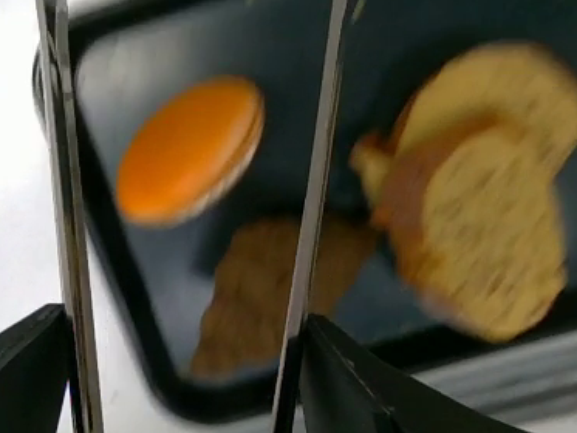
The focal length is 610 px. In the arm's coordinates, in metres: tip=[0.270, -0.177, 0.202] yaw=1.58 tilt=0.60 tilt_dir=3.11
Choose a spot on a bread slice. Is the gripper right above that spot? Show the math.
Bread slice: at (469, 212)
Spot straight below the gripper: (187, 203)
Offset right in the picture ≈ 0.134 m
Offset up in the picture ≈ -0.004 m
Picture right, in the arm's axes = (cos(yaw), sin(yaw)) = (cos(1.58), sin(1.58)) = (-0.009, 1.000)
Picture up, in the arm's axes = (-sin(yaw), cos(yaw)) = (-1.000, -0.009)
Move = offset right × picture right + offset up × picture up = 0.134 × (-0.009, 1.000) + (-0.004) × (-1.000, -0.009) = (0.003, 0.134) m
Goal = tip + move = (0.270, -0.177) + (0.003, 0.134) = (0.273, -0.043) m
Length of the move = √(0.003² + 0.134²) = 0.134 m
Lined up (within 0.02 m)? 0.134 ≥ 0.02, so no
